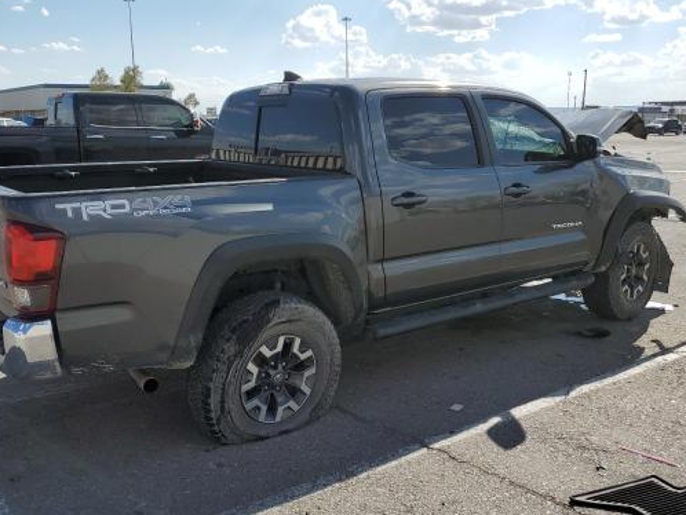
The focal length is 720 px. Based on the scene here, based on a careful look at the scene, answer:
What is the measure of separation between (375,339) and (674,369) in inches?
85.0

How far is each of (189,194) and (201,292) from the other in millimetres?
473

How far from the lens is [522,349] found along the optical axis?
5.43 metres

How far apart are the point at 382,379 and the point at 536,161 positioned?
190cm

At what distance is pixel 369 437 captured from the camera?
3919mm

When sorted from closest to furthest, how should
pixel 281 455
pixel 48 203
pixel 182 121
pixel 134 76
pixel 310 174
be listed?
pixel 48 203, pixel 281 455, pixel 310 174, pixel 182 121, pixel 134 76

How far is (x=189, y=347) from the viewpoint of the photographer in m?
3.48

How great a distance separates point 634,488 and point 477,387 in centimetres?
139

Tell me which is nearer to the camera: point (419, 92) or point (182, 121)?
point (419, 92)

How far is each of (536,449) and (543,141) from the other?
2468 mm

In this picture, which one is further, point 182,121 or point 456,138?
point 182,121

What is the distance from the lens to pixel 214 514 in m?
3.12

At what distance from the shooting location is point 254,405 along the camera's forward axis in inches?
149

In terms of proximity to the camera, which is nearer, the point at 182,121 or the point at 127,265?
the point at 127,265

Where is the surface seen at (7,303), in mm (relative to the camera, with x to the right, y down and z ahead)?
(-1519, 208, 3202)

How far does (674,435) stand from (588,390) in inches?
27.3

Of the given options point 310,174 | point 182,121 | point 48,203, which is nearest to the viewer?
point 48,203

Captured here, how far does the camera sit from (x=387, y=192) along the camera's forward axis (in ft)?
13.8

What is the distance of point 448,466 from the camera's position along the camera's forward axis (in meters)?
3.57

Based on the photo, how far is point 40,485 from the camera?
3355 mm

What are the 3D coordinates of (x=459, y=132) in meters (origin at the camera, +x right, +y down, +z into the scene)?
(0.75, -0.81, 4.73)

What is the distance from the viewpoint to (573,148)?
5.50 metres

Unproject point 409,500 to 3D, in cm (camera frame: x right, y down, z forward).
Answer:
(30, 109, 324)
